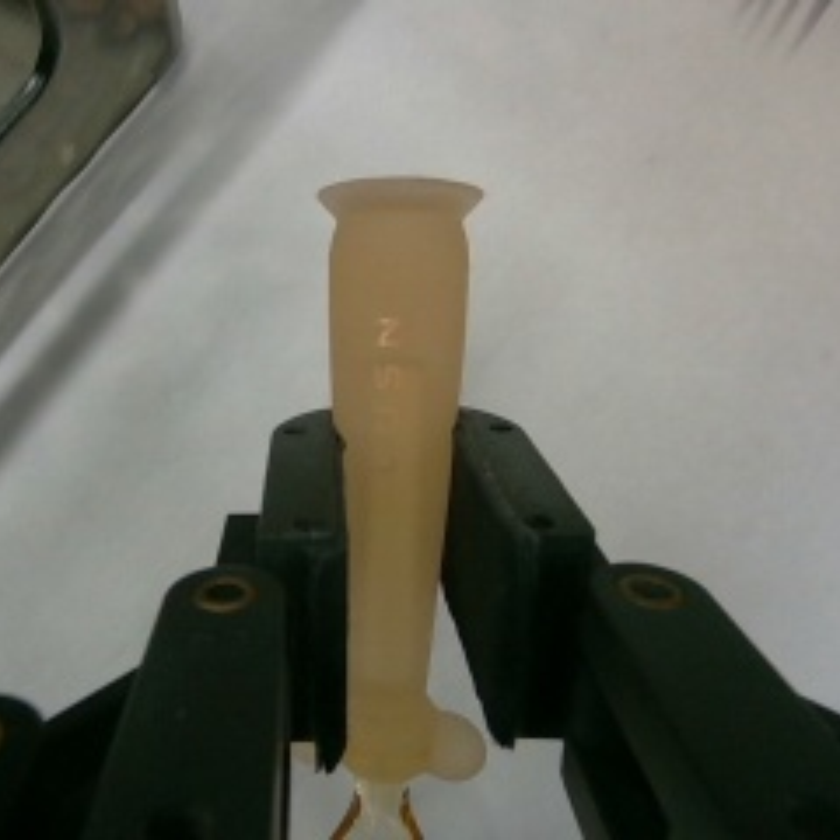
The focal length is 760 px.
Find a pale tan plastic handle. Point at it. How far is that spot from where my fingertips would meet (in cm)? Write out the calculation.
Where the fingertips would meet: at (393, 470), depth ≈ 11.4 cm
Pale tan plastic handle: at (397, 253), depth ≈ 8.1 cm
Ahead = object depth - fingertip depth = 8.1 - 11.4 = -3.3 cm
Right of the fingertips ≈ -0.2 cm
Down from the fingertips ≈ -2.5 cm
Total distance = √(ahead² + right² + down²) = √((-3.3)² + (-0.2)² + (-2.5)²) = 4.1 cm
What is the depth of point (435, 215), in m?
0.082
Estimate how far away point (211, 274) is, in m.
0.155
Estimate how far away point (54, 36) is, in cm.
12.1
